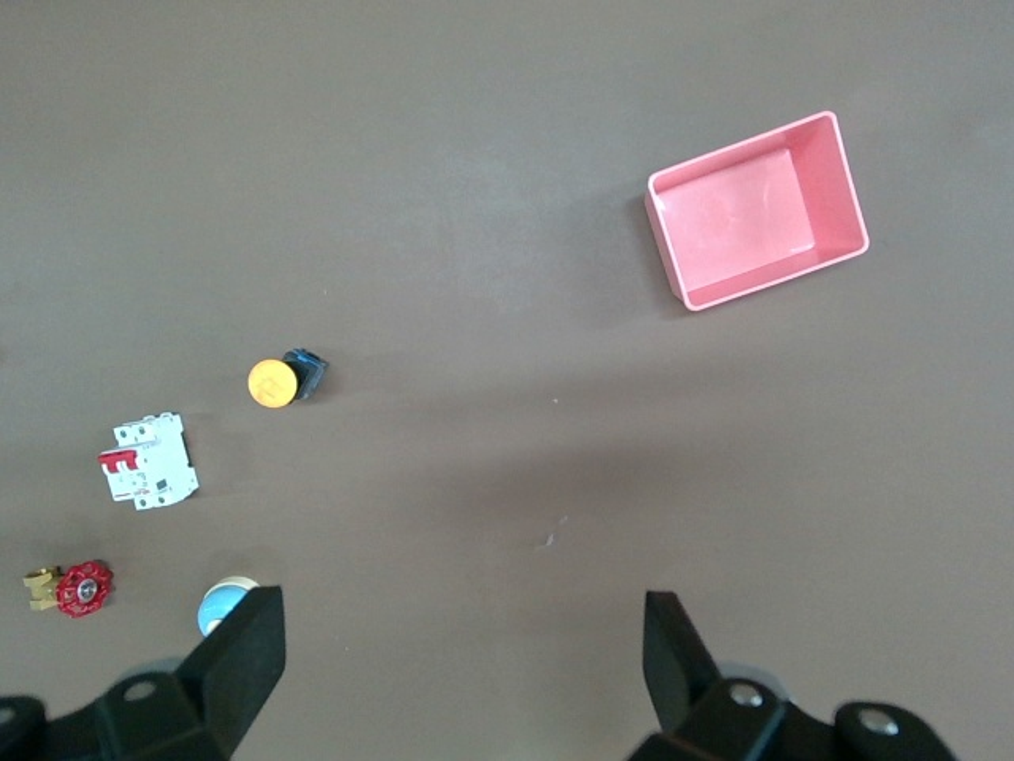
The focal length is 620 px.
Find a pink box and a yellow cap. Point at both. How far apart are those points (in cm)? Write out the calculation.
Pink box: pixel (751, 214), depth ≈ 52.5 cm
Yellow cap: pixel (273, 381), depth ≈ 48.6 cm
Gap in the image plane ≈ 42.1 cm
Depth gap = 52.5 − 48.6 = 3.9 cm
Distance = √(gap in the image plane² + depth gap²) = √(42.1² + 3.9²) = 42.3 cm
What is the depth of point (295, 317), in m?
0.56
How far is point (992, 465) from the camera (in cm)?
55.2
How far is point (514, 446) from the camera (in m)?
0.57
